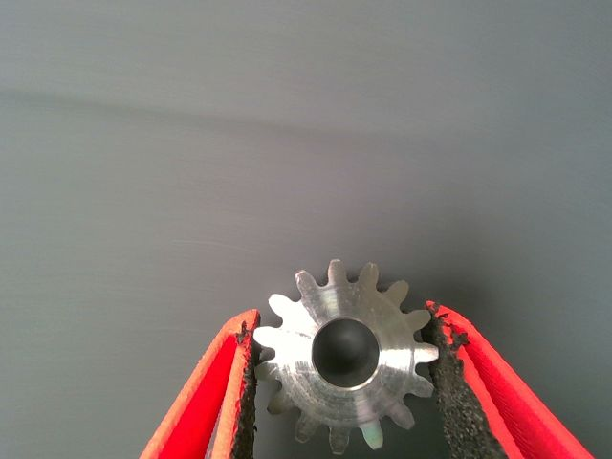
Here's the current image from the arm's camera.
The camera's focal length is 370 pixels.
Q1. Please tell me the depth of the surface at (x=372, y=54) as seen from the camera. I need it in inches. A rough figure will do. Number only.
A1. 5

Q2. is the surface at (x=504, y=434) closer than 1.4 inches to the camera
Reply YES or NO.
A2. NO

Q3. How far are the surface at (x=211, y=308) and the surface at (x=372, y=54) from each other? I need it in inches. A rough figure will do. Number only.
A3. 4

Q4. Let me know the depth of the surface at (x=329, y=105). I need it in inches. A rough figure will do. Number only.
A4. 5

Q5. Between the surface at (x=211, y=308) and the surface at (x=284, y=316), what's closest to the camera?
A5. surface at (x=284, y=316)

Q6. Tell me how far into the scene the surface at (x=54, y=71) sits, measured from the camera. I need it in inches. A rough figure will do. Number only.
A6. 5

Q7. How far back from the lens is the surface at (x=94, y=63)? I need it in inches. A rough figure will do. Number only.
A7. 5

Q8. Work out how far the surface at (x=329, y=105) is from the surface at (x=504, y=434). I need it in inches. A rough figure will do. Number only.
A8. 4

